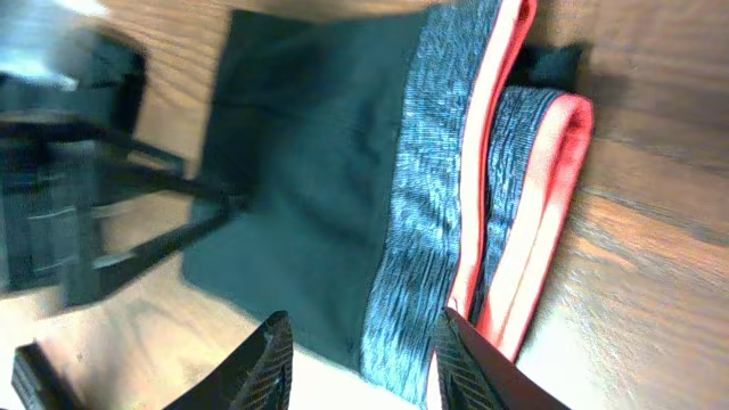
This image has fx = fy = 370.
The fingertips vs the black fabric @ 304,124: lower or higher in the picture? lower
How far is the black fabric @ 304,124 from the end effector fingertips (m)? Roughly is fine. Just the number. 0.19
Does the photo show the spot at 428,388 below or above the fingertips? below
